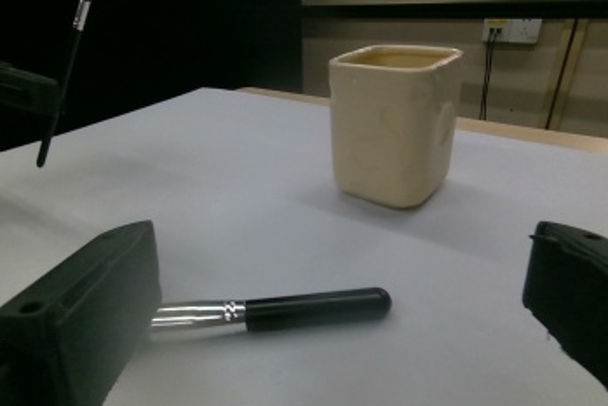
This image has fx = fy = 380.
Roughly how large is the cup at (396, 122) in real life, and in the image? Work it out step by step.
Real span: about 13.4 cm
Opposite edges: (396, 46), (396, 206)
Span in pixels = 206 - 46 = 160 px
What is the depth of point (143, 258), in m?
0.081
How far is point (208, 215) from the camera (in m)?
0.314
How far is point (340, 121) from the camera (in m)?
0.286
